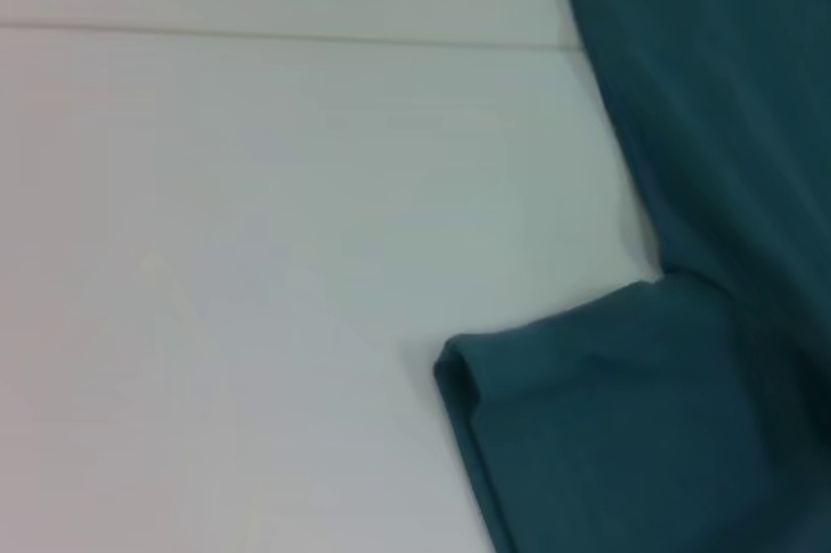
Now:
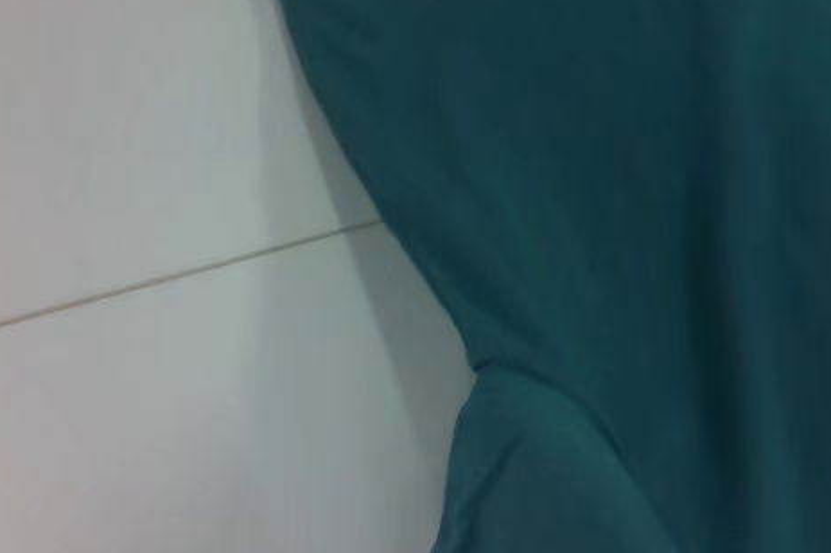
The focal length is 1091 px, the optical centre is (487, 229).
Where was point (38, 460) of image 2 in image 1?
[250, 157]
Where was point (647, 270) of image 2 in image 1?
out of view
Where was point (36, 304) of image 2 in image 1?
[267, 26]
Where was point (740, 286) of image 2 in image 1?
out of view
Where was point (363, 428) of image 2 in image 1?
[595, 220]
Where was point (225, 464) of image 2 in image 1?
[446, 212]
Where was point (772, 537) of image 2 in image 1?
out of view
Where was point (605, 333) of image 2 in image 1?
out of view
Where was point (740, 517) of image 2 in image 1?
out of view
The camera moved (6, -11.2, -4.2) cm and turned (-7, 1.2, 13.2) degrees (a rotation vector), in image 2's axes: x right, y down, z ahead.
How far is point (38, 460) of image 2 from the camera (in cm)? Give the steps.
Match in image 1: (250, 157)
Lens distortion: small
With the camera's turn undone = (250, 157) rotated by (7, -1.2, -13.2) degrees = (197, 82)
Shift in y = 82 - 460 = -378 px
Pixels from centre = 82 - 229 = -147 px
Depth = (focal length * move down - pixels from centre * move ahead) / shift = (1091 * (-11.2) - (-147) * (-4.2)) / (-378) = (-12219.2 - 617.4) / (-378) = -12836.6 / (-378) = 34.0 cm
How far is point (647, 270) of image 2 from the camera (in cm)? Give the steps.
Match in image 1: out of view, so can't triangulate
Depth by eye ≈ 40.1 cm
